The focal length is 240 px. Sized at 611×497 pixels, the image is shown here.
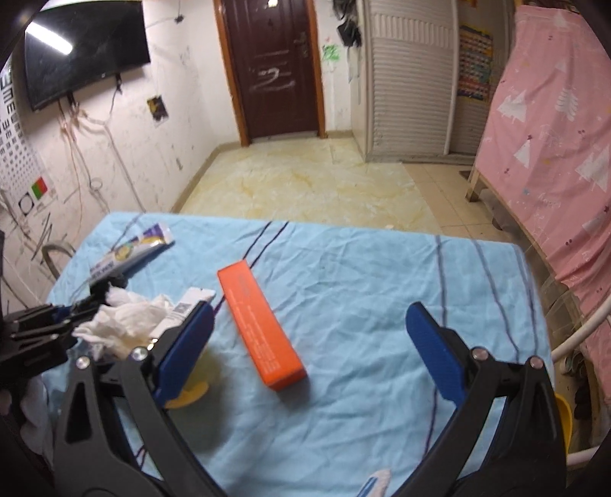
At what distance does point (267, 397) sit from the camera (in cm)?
11.8

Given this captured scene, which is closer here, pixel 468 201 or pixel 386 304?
pixel 386 304

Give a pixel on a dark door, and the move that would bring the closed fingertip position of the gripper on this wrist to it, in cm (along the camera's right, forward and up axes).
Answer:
(275, 65), offset (-32.6, 162.7, 170.2)

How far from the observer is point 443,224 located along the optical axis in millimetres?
1254

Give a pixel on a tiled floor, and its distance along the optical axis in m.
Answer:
(306, 184), 1.666 m

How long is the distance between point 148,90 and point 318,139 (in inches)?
65.95

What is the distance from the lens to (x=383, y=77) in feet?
4.337

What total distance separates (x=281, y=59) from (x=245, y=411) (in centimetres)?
242.8

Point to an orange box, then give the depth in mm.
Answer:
[260,329], 128 mm

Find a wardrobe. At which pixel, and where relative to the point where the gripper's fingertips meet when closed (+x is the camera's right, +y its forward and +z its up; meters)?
(409,77), offset (0.723, 1.164, 1.235)

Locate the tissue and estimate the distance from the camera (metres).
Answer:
(122, 325), 0.110 metres

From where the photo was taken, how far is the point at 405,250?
185 millimetres

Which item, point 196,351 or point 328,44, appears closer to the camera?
point 196,351

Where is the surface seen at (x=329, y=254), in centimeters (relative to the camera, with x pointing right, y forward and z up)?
(1.6, 19.0, -1.0)

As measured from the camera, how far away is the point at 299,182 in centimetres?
169.3

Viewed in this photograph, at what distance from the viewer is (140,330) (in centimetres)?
11.7

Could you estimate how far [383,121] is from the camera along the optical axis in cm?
158.2

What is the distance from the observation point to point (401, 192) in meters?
1.507

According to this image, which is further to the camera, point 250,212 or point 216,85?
point 216,85

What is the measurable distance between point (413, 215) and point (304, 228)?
4.249ft

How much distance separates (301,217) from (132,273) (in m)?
1.230

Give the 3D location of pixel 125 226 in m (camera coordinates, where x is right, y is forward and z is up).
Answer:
(-0.258, 0.255, 0.021)
